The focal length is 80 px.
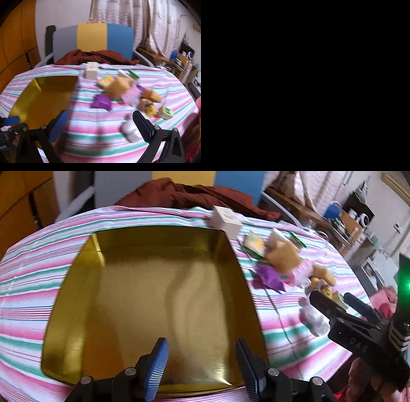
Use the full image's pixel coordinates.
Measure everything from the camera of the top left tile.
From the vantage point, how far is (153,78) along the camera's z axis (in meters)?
0.42

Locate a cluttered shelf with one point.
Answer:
(178,60)

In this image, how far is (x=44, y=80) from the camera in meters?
0.32

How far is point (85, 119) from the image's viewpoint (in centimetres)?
20.5

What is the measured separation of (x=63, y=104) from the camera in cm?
25.1

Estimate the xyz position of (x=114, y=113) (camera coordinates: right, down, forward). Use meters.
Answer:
(0.046, 0.102, 0.232)

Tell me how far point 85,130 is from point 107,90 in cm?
14.8

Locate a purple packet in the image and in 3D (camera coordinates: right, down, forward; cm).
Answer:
(102, 104), at (0.7, 7.0, 23.3)

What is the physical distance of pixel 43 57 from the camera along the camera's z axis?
1.19 m

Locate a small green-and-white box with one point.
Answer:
(167, 113)

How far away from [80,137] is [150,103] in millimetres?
231

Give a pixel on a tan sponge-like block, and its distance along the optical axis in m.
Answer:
[119, 87], 0.246 m

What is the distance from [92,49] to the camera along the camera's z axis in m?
0.93

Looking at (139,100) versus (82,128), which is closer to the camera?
(82,128)

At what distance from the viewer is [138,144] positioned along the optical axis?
0.14 metres

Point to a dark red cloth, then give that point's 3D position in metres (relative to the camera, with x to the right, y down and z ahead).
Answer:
(95, 57), at (-0.039, -0.187, 0.593)

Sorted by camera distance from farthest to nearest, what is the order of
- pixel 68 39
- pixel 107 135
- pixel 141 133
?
pixel 68 39
pixel 107 135
pixel 141 133

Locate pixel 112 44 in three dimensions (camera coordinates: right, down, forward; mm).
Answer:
(154, -476, 915)

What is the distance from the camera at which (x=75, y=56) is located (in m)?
0.60

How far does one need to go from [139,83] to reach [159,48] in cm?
113.8

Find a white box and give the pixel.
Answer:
(90, 72)

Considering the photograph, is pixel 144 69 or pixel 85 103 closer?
pixel 85 103

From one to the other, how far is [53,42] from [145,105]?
1.21 m
